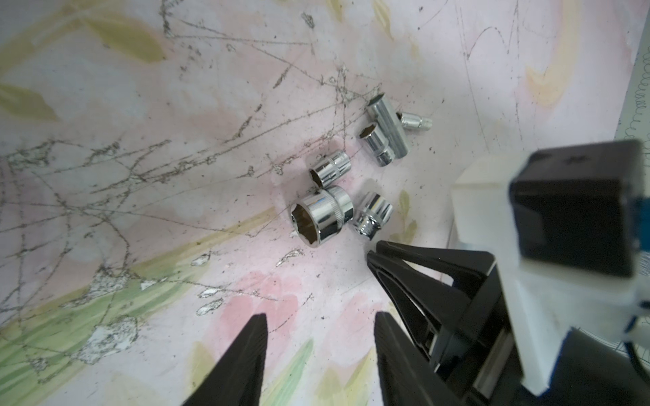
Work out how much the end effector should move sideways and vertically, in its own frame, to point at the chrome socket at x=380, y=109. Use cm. To line the gripper up with the chrome socket at x=380, y=109 in its own frame, it should move 4.3 cm to the right and 6.8 cm up.
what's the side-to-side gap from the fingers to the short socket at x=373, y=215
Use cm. 4.2 cm to the right to line up with the short socket at x=373, y=215.
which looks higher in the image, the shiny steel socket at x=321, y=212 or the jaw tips The shiny steel socket at x=321, y=212 is higher in the image.
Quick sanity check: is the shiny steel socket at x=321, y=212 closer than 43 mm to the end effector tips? no
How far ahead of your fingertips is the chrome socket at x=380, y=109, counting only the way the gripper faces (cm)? Roughly 11.1 cm.
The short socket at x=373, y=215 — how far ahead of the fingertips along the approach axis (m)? About 0.092 m, forward only.
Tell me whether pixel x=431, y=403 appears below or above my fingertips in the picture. In the picture, pixel x=431, y=403 is below the fingertips.
